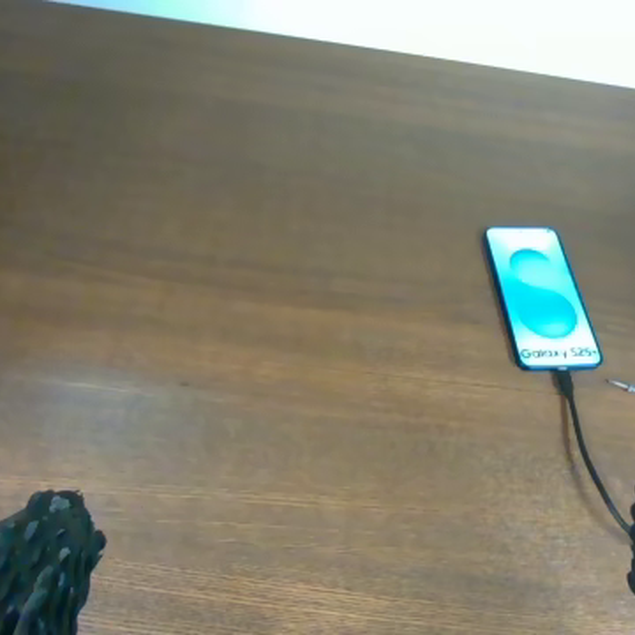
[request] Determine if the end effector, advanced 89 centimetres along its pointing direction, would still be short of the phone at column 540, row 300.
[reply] no
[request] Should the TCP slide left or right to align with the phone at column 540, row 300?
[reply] My answer: right.
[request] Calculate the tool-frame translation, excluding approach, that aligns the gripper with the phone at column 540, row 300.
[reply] You'd move 15.4 centimetres right and 13.9 centimetres down.
